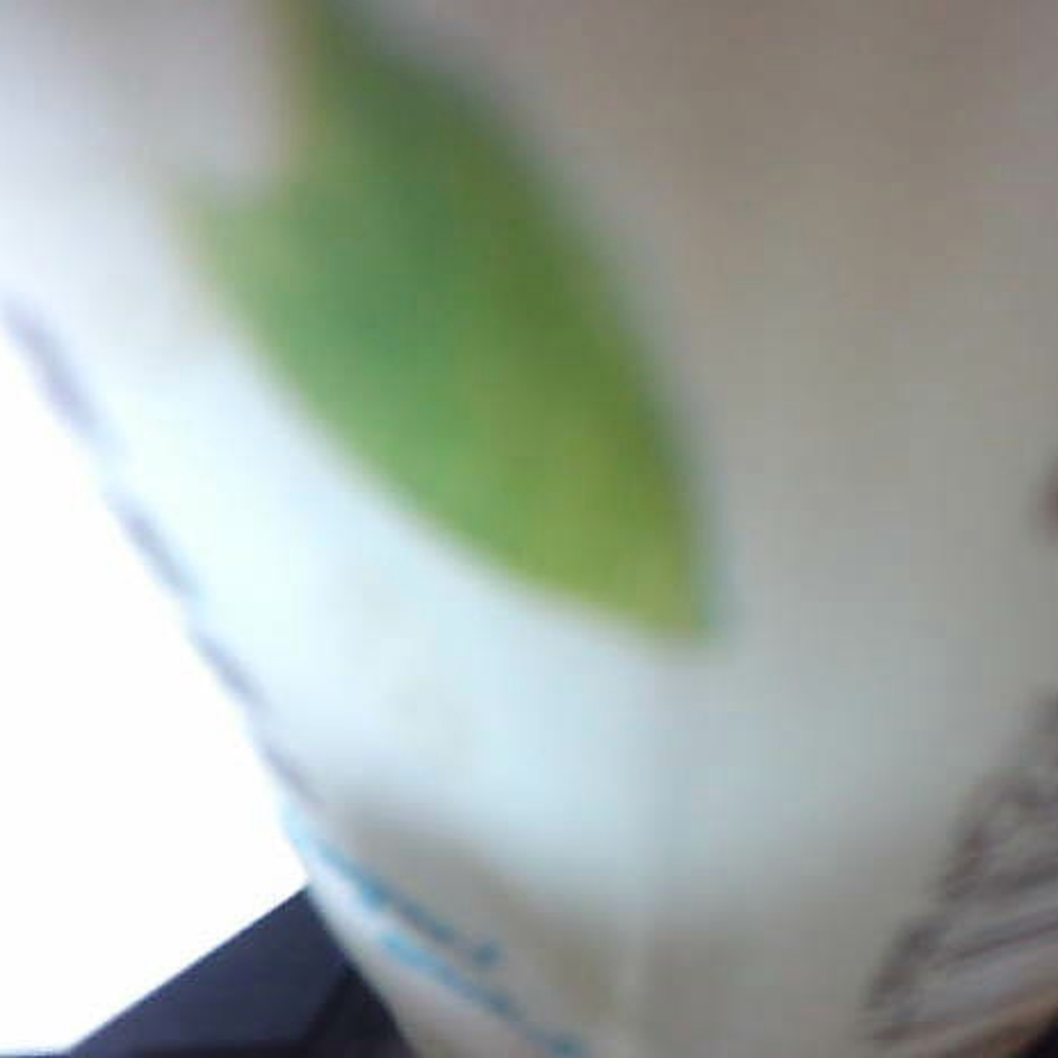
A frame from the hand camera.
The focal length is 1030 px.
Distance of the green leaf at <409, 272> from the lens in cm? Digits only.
3.6
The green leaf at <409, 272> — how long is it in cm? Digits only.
2.3
